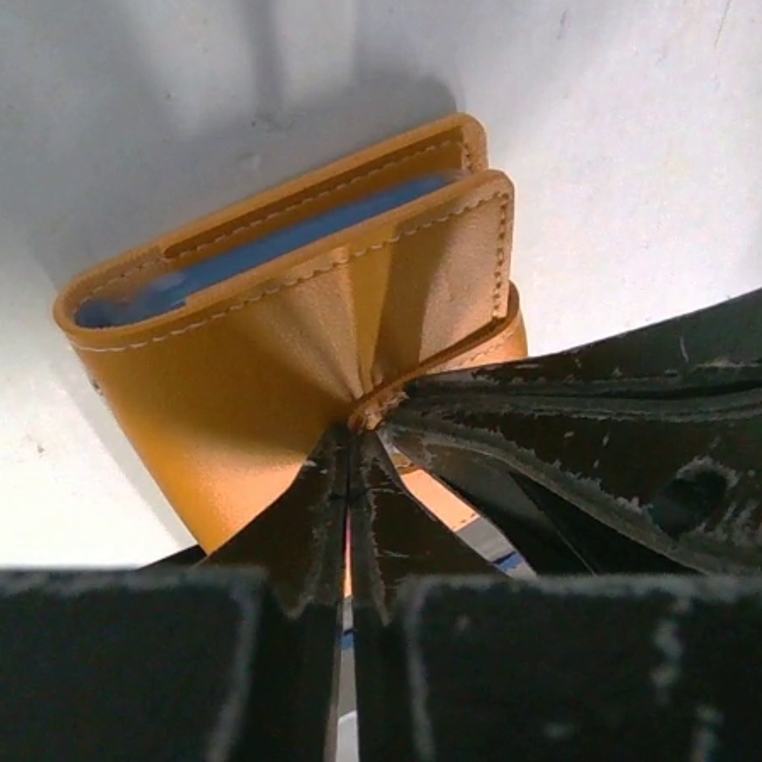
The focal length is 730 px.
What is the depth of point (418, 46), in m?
0.115
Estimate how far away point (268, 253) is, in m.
0.121
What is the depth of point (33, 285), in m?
0.111
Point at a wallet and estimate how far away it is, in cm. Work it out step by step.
Pixel: (279, 353)
Opposite edges: (123, 427), (510, 185)
Size in the image = sqrt((510 - 123)^2 + (427 - 185)^2) = 456 px
Physical size: about 7.5 cm
Depth = focal length * physical size / size in the image = 730 * 7.5 / 456 = 12.0 cm
